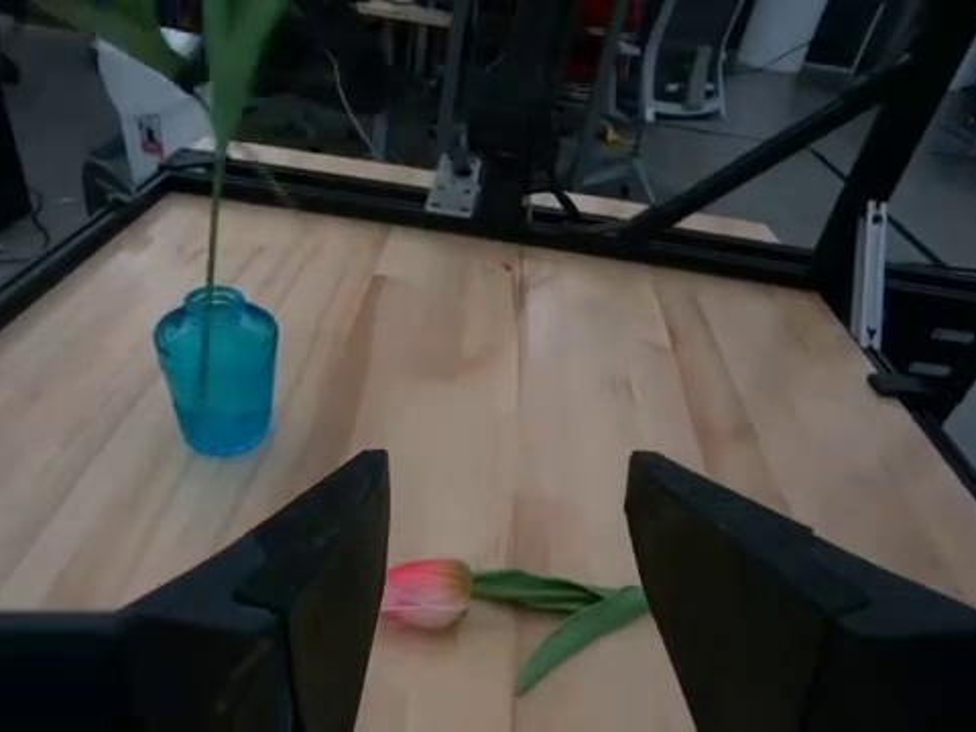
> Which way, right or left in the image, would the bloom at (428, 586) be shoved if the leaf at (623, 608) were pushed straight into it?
Left
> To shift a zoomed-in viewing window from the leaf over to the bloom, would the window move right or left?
Left
